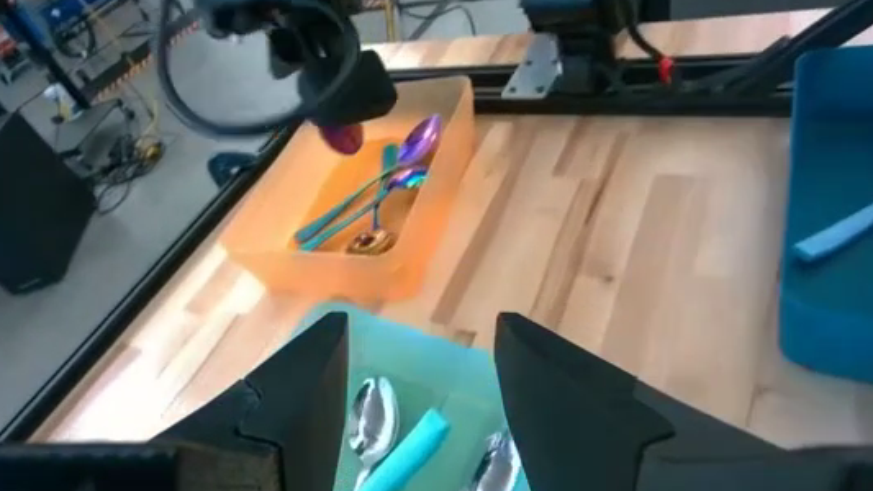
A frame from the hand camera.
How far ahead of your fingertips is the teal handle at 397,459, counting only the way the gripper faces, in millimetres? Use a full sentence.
The along-axis distance from the fingertips to the teal handle at 397,459 works out to 169 mm.
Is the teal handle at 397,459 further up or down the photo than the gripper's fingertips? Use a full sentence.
In the photo, the teal handle at 397,459 appears further down.
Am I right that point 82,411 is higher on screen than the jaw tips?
No.
